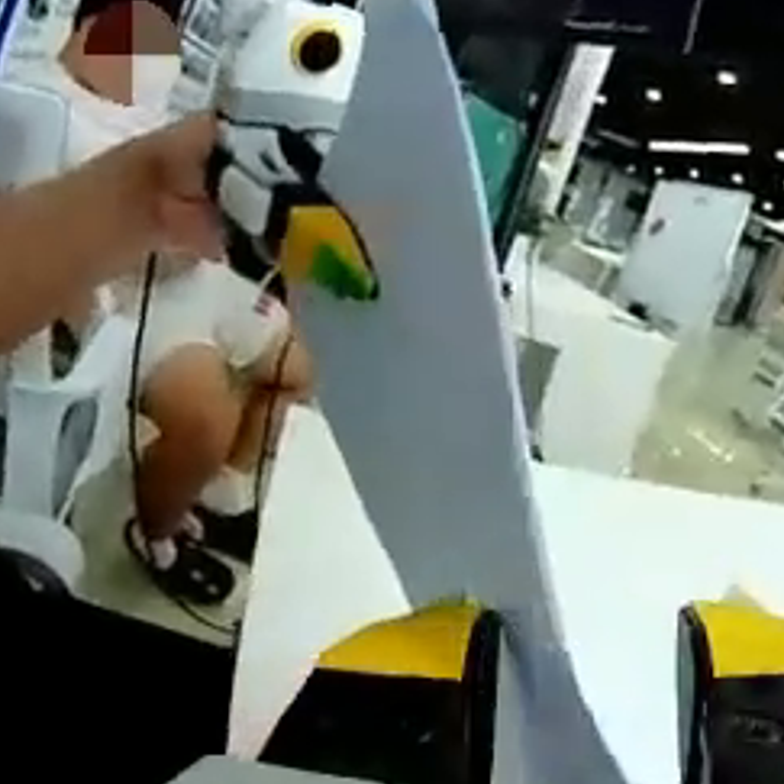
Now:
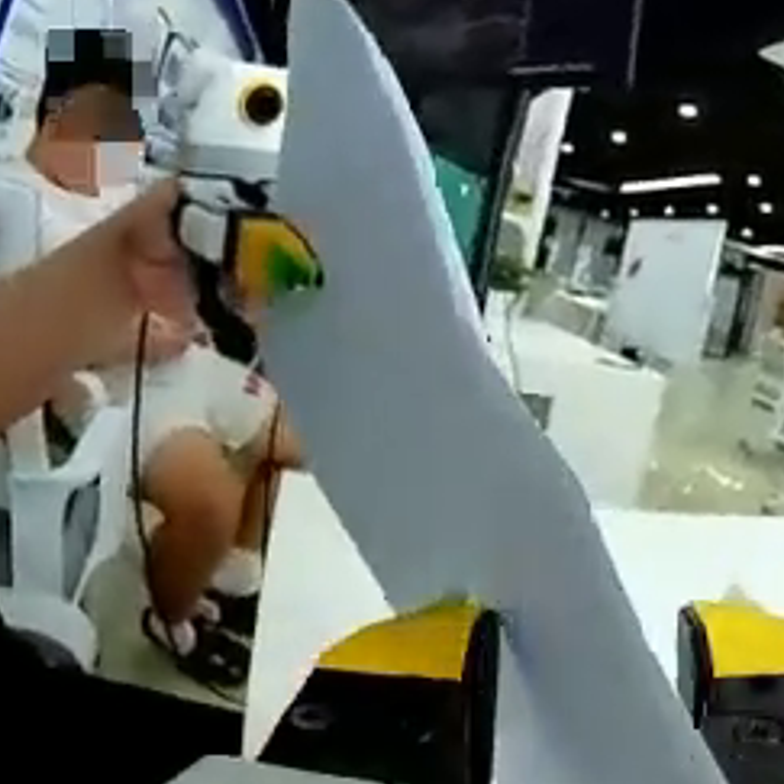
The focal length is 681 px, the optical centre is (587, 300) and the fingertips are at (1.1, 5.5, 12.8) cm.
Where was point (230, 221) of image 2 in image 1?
[276, 200]
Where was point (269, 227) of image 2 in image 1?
[320, 217]
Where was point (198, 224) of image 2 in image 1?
[239, 191]
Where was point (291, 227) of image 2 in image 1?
[346, 219]
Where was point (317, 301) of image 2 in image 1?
[368, 310]
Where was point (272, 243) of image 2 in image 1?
[323, 242]
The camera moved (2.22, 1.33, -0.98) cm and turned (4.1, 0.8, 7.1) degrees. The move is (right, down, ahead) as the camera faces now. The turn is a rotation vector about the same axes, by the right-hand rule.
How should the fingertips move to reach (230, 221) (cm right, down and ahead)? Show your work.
In image 1: (276, 200)
Lens distortion: too large to triangulate
Depth ≈ 27.8 cm
Right of the camera ≈ -16.2 cm
Down from the camera ≈ -3.6 cm
Offset = (right, down, depth) − fingertips = (-16.2, -3.6, 27.8) − (1.1, 5.5, 12.8) = (-17.3, -9.1, 15.0) cm
Between the fingers? no
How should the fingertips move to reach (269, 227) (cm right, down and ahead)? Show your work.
In image 1: (320, 217)
Lens distortion: too large to triangulate
Depth ≈ 26.6 cm
Right of the camera ≈ -13.5 cm
Down from the camera ≈ -3.1 cm
Offset = (right, down, depth) − fingertips = (-13.5, -3.1, 26.6) − (1.1, 5.5, 12.8) = (-14.6, -8.6, 13.8) cm
Between the fingers? no
